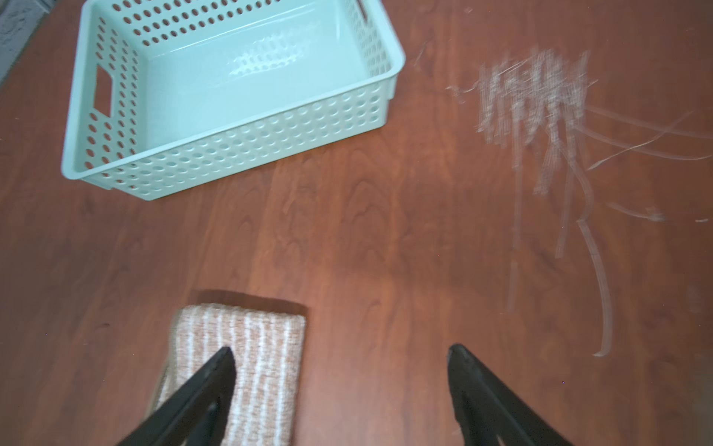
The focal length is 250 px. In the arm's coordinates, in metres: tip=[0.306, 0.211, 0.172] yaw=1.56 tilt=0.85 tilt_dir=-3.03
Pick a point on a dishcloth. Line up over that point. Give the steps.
Dishcloth: at (250, 339)
Where the gripper would land: (371, 341)
Offset right in the image: about -0.115 m
Offset up in the image: about 0.001 m
Image right, in the arm's axes = (cos(yaw), sin(yaw)) = (cos(1.56), sin(1.56)) = (0.011, 1.000)
Image up, in the arm's axes = (-sin(yaw), cos(yaw)) = (-1.000, 0.011)
Move = offset right * image right + offset up * image up = -0.115 * (0.011, 1.000) + 0.001 * (-1.000, 0.011) = (-0.002, -0.115) m
Goal = tip + move = (0.306, 0.211) + (-0.002, -0.115) = (0.304, 0.096) m
Distance to move = sqrt((-0.002)^2 + (-0.115)^2) = 0.115 m
Lined up to begin with (within 0.02 m)? 0.115 >= 0.02, so no
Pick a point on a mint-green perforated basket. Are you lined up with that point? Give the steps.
Mint-green perforated basket: at (239, 158)
Where the gripper would land: (371, 341)
Offset right in the image: about -0.141 m
Offset up in the image: about 0.174 m
Image right, in the arm's axes = (cos(yaw), sin(yaw)) = (cos(1.56), sin(1.56)) = (0.011, 1.000)
Image up, in the arm's axes = (-sin(yaw), cos(yaw)) = (-1.000, 0.011)
Move = offset right * image right + offset up * image up = -0.141 * (0.011, 1.000) + 0.174 * (-1.000, 0.011) = (-0.176, -0.139) m
Goal = tip + move = (0.306, 0.211) + (-0.176, -0.139) = (0.130, 0.072) m
Distance to move = sqrt((-0.176)^2 + (-0.139)^2) = 0.224 m
Lined up (within 0.02 m)? 0.224 >= 0.02, so no
